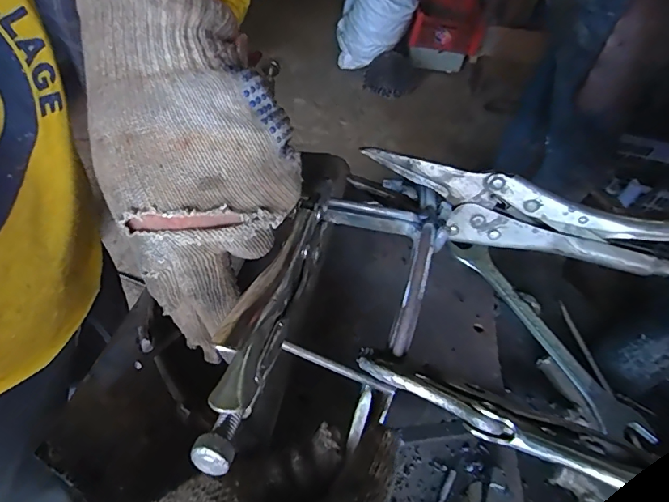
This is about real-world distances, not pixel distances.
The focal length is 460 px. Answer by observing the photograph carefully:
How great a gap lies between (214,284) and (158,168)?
5.9 cm

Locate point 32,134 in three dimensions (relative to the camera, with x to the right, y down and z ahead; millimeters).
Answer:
(-162, -63, 231)

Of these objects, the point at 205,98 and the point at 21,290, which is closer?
the point at 205,98

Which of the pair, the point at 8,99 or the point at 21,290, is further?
the point at 21,290

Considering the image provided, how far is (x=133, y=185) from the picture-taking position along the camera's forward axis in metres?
0.19

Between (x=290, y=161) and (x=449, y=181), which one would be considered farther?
(x=449, y=181)

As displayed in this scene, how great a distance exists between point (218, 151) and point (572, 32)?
117.9 centimetres

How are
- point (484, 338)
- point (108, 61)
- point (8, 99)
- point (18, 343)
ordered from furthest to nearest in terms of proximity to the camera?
1. point (484, 338)
2. point (18, 343)
3. point (8, 99)
4. point (108, 61)

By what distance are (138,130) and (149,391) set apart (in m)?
0.19

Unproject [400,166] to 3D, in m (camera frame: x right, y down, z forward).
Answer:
(0.039, -0.052, 0.285)

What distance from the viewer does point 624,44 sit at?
1027mm

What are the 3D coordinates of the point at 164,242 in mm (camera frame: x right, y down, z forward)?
(-77, -4, 199)

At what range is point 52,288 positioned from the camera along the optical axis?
11.00 inches

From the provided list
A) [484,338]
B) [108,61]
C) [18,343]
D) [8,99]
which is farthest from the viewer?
[484,338]

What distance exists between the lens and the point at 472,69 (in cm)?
231.9

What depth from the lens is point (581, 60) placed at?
1107 millimetres

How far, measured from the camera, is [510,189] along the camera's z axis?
11.03 inches

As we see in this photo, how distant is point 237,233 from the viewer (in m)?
0.20

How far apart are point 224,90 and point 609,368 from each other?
372mm

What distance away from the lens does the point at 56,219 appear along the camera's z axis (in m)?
0.27

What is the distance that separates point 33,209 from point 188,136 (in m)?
0.13

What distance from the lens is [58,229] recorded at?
26.9cm

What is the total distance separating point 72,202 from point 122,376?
0.12 meters
